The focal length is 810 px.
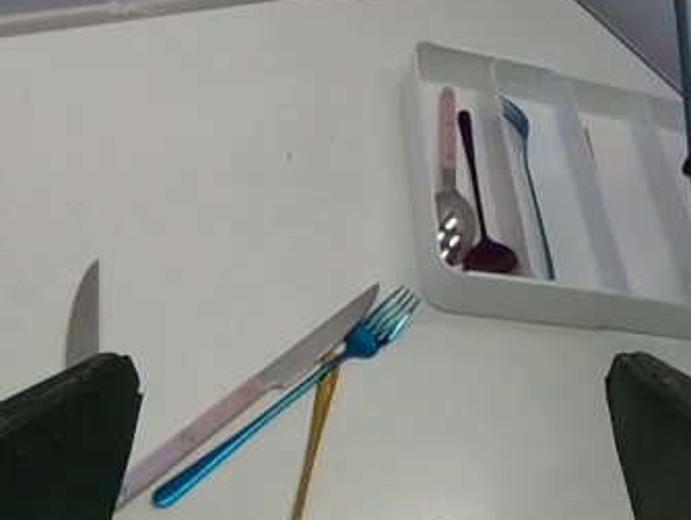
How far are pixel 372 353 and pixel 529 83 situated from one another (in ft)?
1.151

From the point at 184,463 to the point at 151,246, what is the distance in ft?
0.509

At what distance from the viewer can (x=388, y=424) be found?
493 mm

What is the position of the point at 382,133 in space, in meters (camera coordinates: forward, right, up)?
(0.670, 0.031, 0.104)

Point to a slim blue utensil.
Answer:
(685, 83)

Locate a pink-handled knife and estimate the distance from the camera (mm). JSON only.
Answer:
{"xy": [213, 419], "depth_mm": 464}

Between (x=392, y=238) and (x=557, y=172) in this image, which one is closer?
(x=392, y=238)

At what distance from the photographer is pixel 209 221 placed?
0.564 meters

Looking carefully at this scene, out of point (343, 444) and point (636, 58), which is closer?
point (343, 444)

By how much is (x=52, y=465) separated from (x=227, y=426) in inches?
13.97

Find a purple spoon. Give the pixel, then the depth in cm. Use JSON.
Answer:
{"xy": [475, 203], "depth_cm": 63.6}

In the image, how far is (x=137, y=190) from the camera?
0.568 meters

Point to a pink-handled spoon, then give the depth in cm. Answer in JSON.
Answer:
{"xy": [448, 166], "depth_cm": 64.8}

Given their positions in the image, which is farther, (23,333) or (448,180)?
(448,180)

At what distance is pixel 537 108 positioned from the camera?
29.25 inches

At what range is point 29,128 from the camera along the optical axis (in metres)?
0.583

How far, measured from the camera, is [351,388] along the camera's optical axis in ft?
1.649

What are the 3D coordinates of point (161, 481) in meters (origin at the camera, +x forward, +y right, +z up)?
(0.438, -0.098, -0.119)

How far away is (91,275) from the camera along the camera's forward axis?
0.512m

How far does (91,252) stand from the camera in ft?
1.723

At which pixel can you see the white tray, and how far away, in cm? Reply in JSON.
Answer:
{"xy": [623, 318], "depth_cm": 58.0}

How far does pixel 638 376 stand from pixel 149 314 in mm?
409

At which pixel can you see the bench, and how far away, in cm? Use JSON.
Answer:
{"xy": [149, 124], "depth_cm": 61.2}
